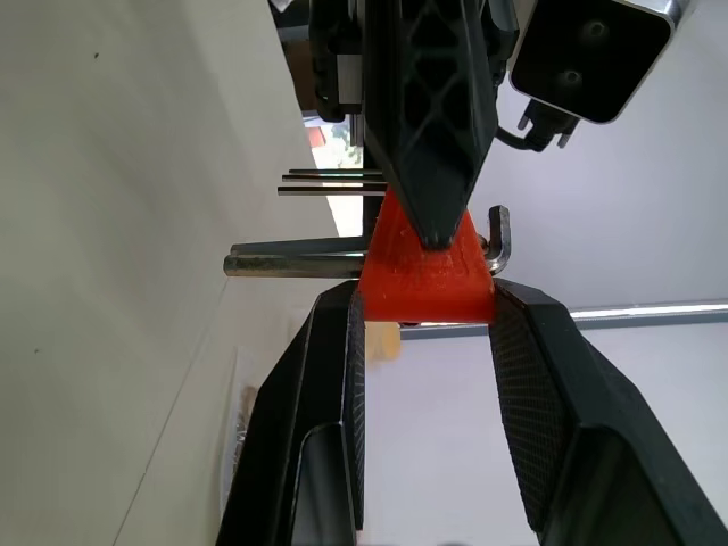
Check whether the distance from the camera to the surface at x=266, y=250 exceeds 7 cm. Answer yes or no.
yes
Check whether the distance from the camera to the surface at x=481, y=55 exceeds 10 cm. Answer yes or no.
no
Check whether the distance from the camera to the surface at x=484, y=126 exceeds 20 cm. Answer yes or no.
no
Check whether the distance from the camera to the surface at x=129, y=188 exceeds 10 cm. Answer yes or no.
yes
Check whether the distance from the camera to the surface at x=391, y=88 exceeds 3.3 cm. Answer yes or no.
yes
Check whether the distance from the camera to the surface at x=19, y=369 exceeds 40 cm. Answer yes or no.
no
